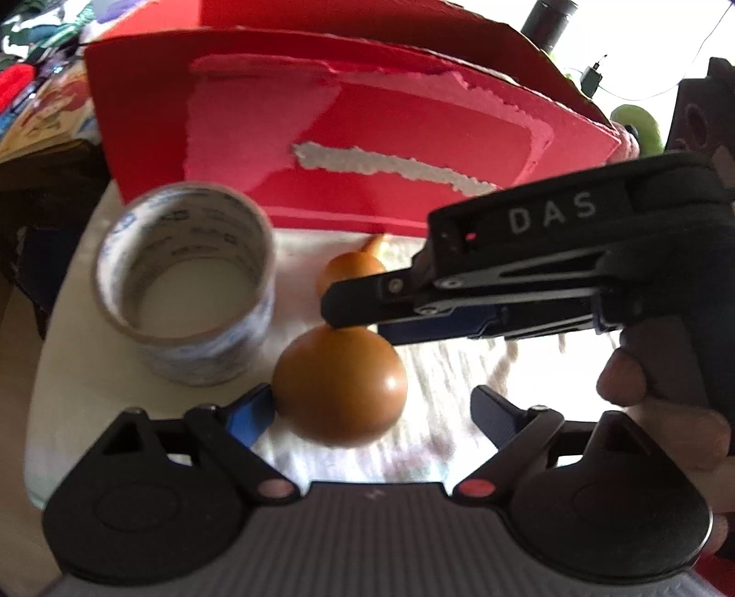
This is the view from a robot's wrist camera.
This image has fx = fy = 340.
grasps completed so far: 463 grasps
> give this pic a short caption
grippers around a round orange-brown object
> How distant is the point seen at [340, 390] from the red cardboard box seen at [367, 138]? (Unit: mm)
Roughly 121 millimetres.
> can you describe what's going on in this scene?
a black gripper is at the bottom of the view with a round orange-brown object by its left finger, while a hand on the right holds another black gripper-like device reaching in. a cardboard roll sits to the left and a torn red cardboard box is behind them, all on a pale surface.
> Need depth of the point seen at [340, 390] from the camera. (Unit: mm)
Close to 115 millimetres.
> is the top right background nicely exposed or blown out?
blown out, very bright
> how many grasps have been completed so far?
463 grasps have been completed so far.
